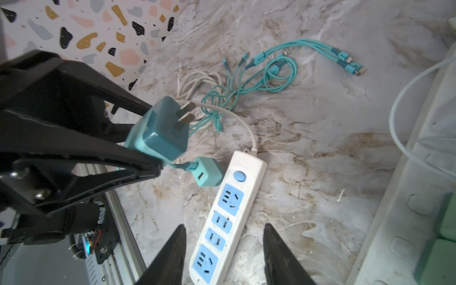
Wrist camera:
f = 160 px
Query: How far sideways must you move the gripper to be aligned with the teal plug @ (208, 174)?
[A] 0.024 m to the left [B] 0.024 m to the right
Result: A
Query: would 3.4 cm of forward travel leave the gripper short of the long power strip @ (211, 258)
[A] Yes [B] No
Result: A
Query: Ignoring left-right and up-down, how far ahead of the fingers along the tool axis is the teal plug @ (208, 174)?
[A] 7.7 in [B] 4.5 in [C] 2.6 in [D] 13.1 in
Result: B
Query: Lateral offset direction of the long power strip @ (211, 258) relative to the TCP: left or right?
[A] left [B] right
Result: A
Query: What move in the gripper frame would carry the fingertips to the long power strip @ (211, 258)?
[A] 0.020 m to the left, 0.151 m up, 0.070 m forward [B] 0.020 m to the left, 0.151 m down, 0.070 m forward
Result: B
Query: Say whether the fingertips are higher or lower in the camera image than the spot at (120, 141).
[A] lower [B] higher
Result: A
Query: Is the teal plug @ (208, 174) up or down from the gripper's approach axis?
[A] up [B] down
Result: B
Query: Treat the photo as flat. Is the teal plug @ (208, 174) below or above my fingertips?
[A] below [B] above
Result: B
